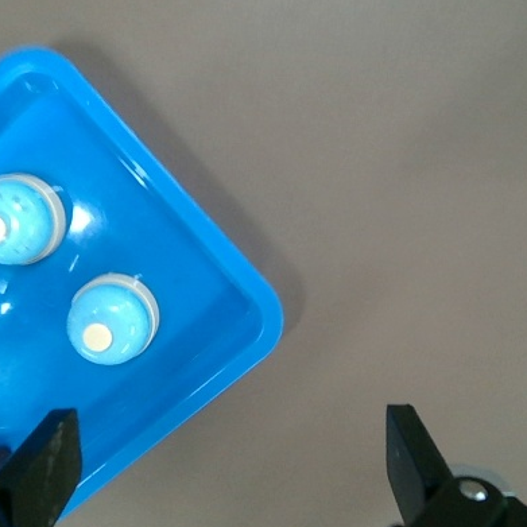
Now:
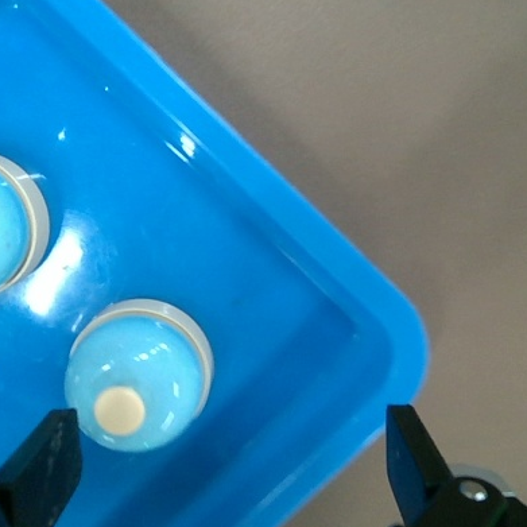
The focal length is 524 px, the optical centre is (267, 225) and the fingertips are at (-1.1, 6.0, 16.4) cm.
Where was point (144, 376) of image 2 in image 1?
[114, 319]
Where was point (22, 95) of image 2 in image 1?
[54, 143]
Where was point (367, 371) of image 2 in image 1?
[250, 330]
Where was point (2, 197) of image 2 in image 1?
[38, 206]
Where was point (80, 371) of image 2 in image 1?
[76, 314]
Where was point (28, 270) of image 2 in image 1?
[51, 249]
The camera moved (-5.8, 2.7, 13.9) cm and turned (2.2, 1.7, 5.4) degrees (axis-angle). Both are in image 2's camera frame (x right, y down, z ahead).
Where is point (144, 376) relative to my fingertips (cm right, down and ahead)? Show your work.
Same point in image 1: (114, 319)
Lens distortion: small
With the camera's turn undone = (114, 319) rotated by (-2.2, -1.7, -5.4) degrees = (106, 356)
Disparity in x = 106 - 144 = -38 px
Pixels from centre = 106 - 267 = -161 px
Depth = (focal length * move right - pixels from centre * move ahead) / disparity = (524 * (-5.8) - (-161) * 13.9) / (-38) = (-3039.2 - (-2237.9)) / (-38) = -801.3 / (-38) = 21.1 cm
Right of the camera = (x - centre x) * depth / focal length = (144 - 267) * 21.1 / 524 = -5.0 cm
Down from the camera = (y - centre y) * depth / focal length = (376 - 225) * 21.1 / 524 = 6.1 cm
Offset = (right, down, depth) - fingertips = (-5.0, 6.1, 21.1) - (-1.1, 6.0, 16.4) = (-3.9, 0.1, 4.7) cm
Would closing now pinch that exact spot? no
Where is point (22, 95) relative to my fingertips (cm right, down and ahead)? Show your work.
Same point in image 1: (54, 143)
Lens distortion: small
With the camera's turn undone = (54, 143) rotated by (-2.2, -1.7, -5.4) degrees = (31, 184)
Disparity in y = 184 - 95 = 89 px
Pixels from centre = 184 - 225 = -41 px
Depth = (focal length * move down - pixels from centre * move ahead) / disparity = (524 * 2.7 - (-41) * 13.9) / 89 = (1414.8 - (-569.9)) / 89 = 1984.7 / 89 = 22.3 cm
Right of the camera ~ -10.5 cm
Down from the camera ~ -5.6 cm
Offset = (right, down, depth) - fingertips = (-10.5, -5.6, 22.3) - (-1.1, 6.0, 16.4) = (-9.4, -11.6, 5.9) cm
Would closing now pinch that exact spot? no
